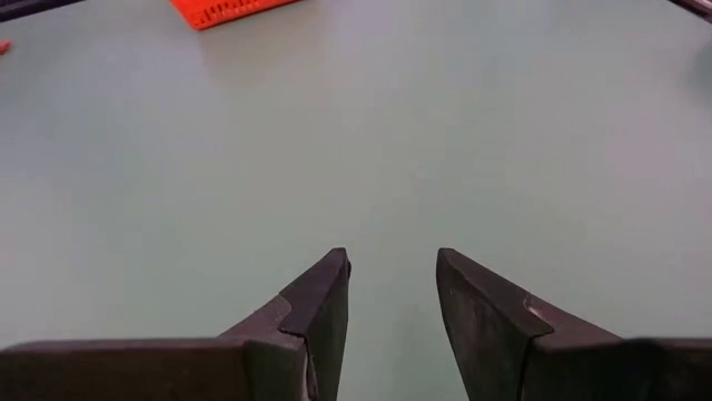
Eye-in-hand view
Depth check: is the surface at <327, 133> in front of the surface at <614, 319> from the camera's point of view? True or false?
false
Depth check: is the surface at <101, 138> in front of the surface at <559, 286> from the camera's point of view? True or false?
false
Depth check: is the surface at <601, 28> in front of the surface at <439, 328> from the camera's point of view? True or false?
false
